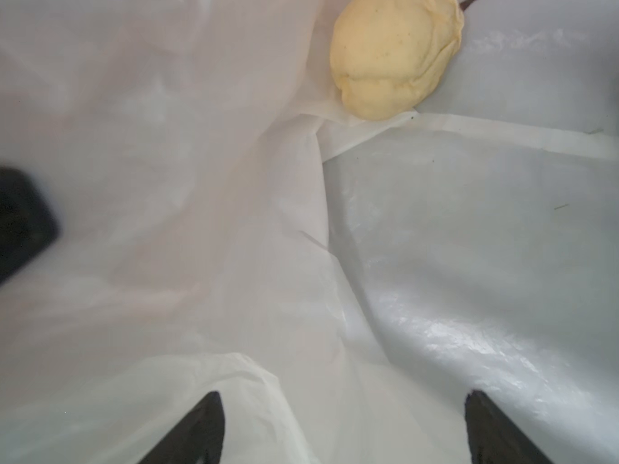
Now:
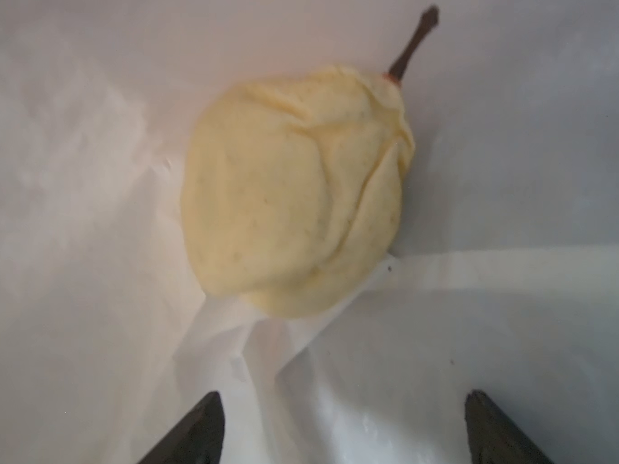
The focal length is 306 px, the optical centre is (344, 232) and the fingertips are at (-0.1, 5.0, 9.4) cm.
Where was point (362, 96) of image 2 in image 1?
[453, 8]
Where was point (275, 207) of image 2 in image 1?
[412, 38]
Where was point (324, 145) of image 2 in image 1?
[434, 22]
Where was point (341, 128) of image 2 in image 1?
[441, 18]
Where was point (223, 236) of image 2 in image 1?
[382, 42]
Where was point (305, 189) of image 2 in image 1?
[424, 36]
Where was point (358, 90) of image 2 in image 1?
[452, 4]
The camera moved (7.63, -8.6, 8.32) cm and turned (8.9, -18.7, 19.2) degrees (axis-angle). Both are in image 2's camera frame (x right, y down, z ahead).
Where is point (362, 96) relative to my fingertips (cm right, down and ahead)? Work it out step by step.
Match in image 1: (453, 8)
Lens distortion: small, but non-square pixels can throw off triangulation
Depth by eye: about 8.7 cm
Right of the camera: about 0.5 cm
Down from the camera: about -3.6 cm
Offset = (right, down, depth) - fingertips = (0.5, -3.6, 8.7) - (-0.1, 5.0, 9.4) = (0.6, -8.6, -0.7) cm
Between the fingers? no
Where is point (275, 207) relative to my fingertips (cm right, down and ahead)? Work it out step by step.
Match in image 1: (412, 38)
Lens distortion: small
Corrected for the turn = (412, 38) rotated by (-8.9, 18.7, -19.2) degrees = (451, 57)
Disparity in x = 451 - 275 = 176 px
Pixels from centre = 451 - 344 = 107 px
Depth = (focal length * move right - pixels from centre * move ahead) / disparity = (306 * 7.63 - 107 * 8.32) / 176 = (2334.78 - 890.24) / 176 = 1444.54 / 176 = 8.2 cm
Right of the camera = (x - centre x) * depth / focal length = (275 - 344) * 8.2 / 306 = -1.8 cm
Down from the camera = (y - centre y) * depth / focal length = (207 - 232) * 8.2 / 306 = -0.7 cm
Offset = (right, down, depth) - fingertips = (-1.8, -0.7, 8.2) - (-0.1, 5.0, 9.4) = (-1.7, -5.7, -1.2) cm
Between the fingers? no
